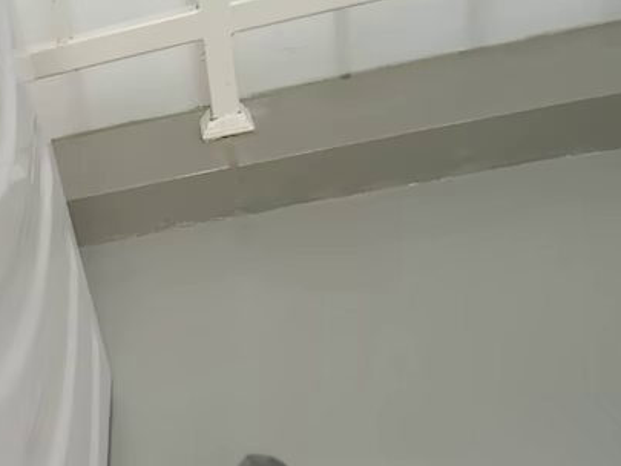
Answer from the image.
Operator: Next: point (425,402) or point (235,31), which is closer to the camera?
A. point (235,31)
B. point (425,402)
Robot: B
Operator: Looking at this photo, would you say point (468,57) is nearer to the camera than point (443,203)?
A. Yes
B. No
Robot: B
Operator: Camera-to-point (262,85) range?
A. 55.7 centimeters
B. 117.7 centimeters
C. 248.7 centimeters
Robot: B
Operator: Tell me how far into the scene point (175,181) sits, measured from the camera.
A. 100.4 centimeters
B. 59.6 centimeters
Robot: A
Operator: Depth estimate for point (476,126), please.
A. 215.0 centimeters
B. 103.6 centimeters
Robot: B
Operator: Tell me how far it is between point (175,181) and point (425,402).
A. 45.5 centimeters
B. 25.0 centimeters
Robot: A
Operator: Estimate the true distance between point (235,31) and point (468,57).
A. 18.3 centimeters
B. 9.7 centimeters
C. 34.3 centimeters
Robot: C
